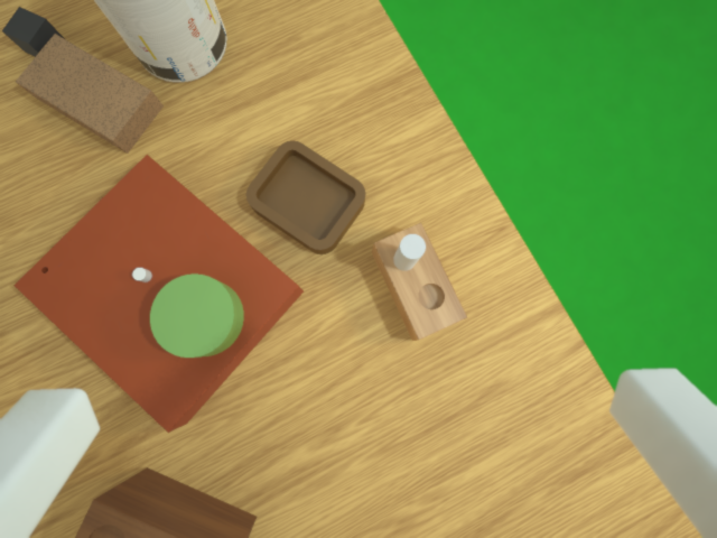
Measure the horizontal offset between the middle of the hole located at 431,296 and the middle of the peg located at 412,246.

3.1 cm

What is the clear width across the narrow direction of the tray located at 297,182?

4.7 cm

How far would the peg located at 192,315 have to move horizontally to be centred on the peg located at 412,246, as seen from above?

13.9 cm

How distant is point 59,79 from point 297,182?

19.4 cm

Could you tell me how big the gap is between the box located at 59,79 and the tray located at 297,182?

10.2 cm

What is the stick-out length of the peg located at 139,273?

0.8 cm

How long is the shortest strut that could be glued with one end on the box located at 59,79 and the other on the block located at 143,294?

3.2 cm

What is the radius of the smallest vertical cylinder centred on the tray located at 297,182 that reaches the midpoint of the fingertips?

12.6 cm

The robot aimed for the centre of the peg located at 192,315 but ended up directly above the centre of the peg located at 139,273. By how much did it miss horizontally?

5.1 cm

